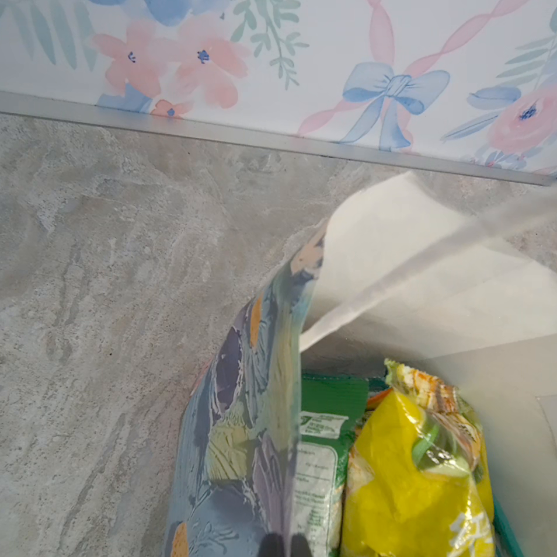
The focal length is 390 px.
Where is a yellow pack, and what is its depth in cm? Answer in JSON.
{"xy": [417, 533], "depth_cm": 14.7}
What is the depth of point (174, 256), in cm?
37.4
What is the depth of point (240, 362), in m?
0.128
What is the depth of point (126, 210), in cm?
36.8
